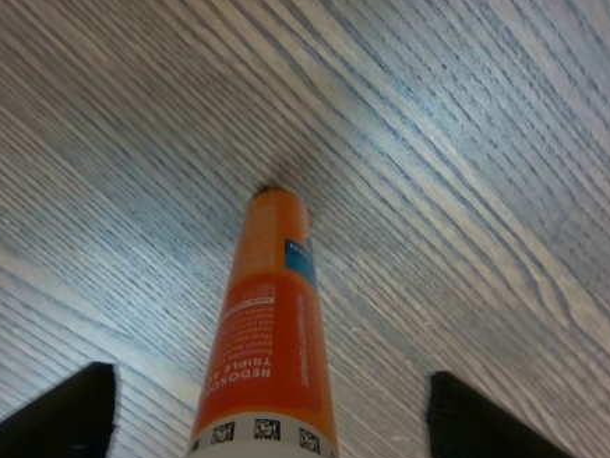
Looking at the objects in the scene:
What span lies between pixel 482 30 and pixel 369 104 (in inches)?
1.82

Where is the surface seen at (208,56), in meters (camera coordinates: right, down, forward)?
(-0.036, -0.064, 0.165)

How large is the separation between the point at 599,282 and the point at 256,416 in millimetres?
187

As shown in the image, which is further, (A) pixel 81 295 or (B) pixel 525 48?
(A) pixel 81 295

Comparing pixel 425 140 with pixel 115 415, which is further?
pixel 425 140

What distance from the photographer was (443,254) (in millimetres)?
198

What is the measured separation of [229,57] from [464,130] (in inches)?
3.66

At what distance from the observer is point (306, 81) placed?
0.556 ft

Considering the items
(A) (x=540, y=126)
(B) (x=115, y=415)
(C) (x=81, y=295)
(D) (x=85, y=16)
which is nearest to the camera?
(B) (x=115, y=415)

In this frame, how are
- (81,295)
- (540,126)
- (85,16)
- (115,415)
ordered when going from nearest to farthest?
1. (115,415)
2. (85,16)
3. (540,126)
4. (81,295)

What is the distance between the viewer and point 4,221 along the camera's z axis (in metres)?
0.186

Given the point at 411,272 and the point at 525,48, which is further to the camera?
the point at 411,272

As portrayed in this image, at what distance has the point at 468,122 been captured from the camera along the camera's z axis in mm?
177

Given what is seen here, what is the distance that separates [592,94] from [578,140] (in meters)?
0.017

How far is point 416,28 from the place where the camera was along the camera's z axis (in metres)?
0.164

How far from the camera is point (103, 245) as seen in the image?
0.191m

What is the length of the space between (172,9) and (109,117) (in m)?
0.048

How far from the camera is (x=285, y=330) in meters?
0.100

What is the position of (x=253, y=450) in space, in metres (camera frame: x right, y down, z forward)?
(-0.008, 0.035, 0.071)

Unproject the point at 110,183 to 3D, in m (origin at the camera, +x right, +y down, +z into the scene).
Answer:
(-0.080, -0.019, 0.181)

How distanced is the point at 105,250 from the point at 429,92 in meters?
0.148

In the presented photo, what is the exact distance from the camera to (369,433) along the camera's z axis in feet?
0.767

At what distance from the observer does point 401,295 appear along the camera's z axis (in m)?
0.204
